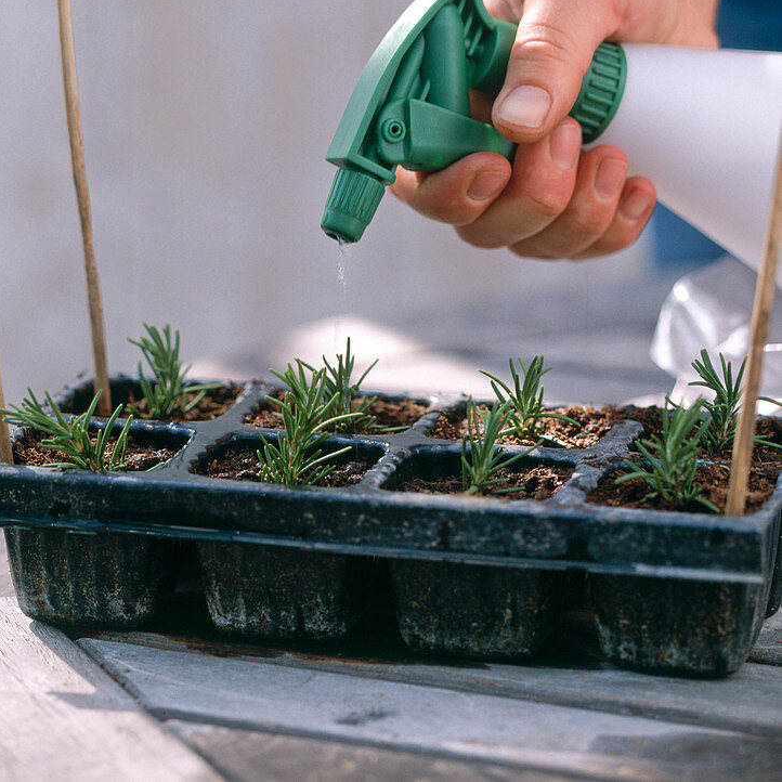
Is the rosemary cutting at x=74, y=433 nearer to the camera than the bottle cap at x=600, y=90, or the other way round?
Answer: the rosemary cutting
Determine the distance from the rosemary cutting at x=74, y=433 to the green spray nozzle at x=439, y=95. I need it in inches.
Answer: 6.3 in
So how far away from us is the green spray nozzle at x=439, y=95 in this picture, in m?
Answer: 0.573 m
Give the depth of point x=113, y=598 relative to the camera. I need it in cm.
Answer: 53.0 cm
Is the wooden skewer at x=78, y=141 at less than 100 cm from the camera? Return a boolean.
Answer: true
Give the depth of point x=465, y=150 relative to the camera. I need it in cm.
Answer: 59.4 cm
